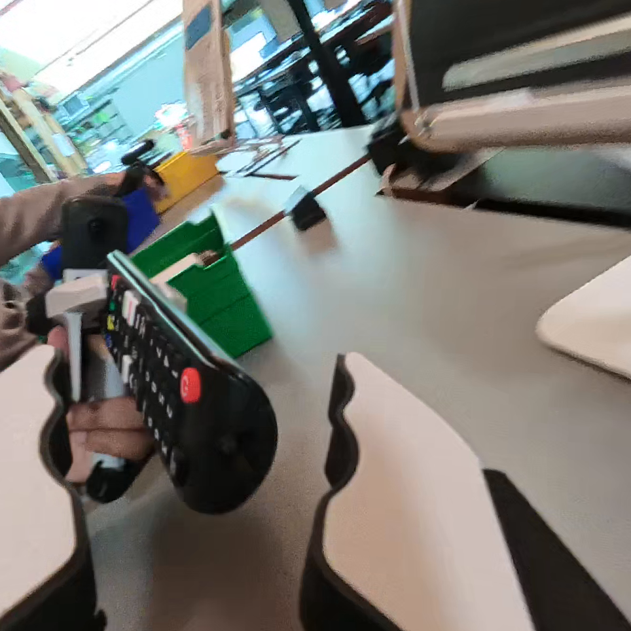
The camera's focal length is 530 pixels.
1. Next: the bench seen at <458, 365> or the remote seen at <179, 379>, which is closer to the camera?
the remote
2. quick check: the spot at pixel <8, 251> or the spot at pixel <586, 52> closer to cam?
the spot at pixel <586, 52>
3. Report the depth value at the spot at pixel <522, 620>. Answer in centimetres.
7.0 cm
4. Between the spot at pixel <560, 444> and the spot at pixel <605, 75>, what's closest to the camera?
the spot at pixel <605, 75>
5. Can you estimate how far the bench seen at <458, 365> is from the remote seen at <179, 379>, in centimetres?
23.5 cm
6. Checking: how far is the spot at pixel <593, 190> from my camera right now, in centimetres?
45.9 cm
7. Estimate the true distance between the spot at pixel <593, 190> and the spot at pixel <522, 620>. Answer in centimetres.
44.3 cm
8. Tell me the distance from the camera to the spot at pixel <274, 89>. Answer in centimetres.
487.7 cm
